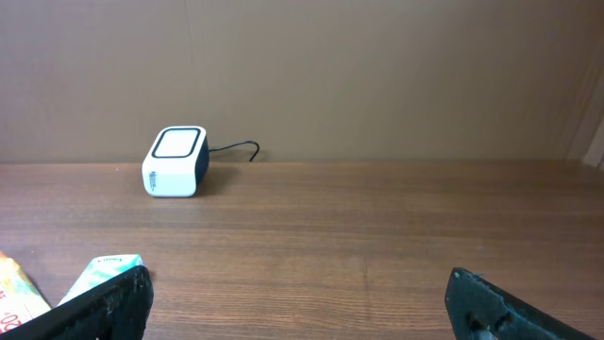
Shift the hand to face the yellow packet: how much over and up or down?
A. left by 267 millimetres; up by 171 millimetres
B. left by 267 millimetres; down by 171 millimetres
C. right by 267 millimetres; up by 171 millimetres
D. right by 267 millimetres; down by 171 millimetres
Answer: B
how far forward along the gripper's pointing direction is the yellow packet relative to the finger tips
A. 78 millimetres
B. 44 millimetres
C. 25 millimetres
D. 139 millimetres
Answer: D
